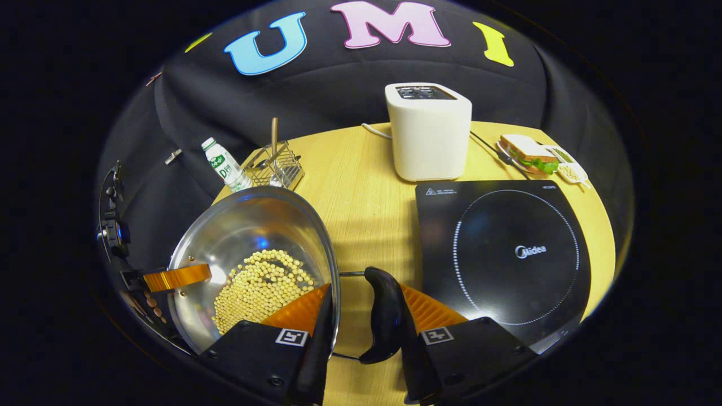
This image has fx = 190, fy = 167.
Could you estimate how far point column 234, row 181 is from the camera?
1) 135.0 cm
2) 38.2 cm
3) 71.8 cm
2
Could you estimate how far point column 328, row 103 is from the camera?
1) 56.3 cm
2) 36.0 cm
1
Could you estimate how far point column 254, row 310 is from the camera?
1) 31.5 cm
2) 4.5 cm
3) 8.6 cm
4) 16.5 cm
4
